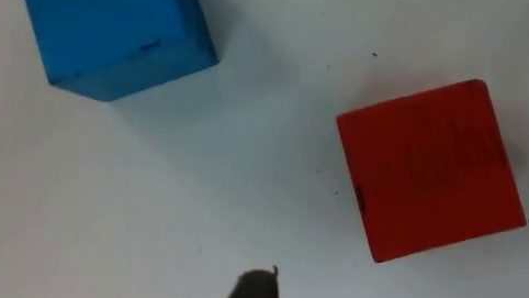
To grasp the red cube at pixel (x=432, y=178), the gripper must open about 48mm.
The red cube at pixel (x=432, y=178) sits 211mm from the camera.
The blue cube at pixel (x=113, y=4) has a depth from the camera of 225mm.
